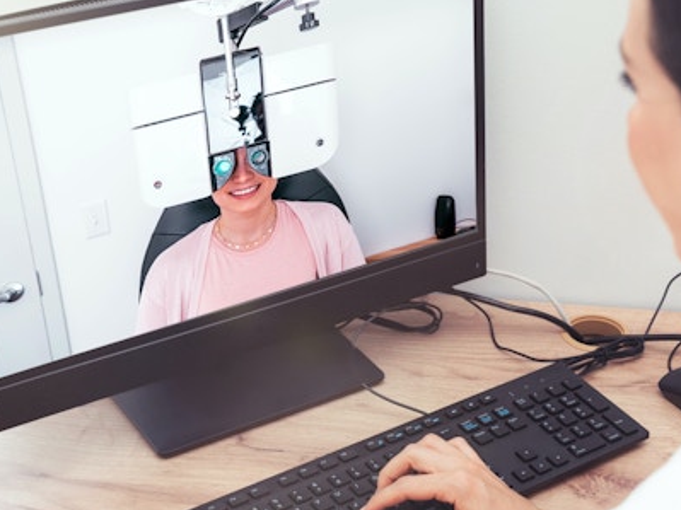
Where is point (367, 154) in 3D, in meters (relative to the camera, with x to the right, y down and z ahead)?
(0.03, -0.10, 1.33)

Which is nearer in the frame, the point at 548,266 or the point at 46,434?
the point at 46,434

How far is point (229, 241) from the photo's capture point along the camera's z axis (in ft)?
4.20

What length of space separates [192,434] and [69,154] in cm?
31

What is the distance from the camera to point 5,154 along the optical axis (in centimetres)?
114

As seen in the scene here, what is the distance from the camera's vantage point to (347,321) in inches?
56.5

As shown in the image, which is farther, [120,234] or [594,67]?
[594,67]

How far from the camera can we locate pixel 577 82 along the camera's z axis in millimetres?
1465

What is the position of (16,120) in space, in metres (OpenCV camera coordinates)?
(-0.27, -0.11, 1.14)

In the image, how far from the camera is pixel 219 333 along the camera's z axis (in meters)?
1.31

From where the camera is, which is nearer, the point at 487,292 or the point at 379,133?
the point at 379,133

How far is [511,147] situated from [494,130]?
0.09 ft

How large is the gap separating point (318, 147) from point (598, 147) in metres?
0.38

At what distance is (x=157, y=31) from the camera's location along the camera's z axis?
1.17m

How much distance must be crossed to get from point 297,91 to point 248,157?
79 mm

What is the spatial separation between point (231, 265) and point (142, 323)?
0.34 feet

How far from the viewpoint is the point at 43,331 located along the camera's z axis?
1221 millimetres

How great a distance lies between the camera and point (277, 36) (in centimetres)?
123

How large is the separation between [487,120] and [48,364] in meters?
0.57

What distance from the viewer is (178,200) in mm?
1231

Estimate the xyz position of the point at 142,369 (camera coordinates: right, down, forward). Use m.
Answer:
(-0.19, 0.11, 1.29)
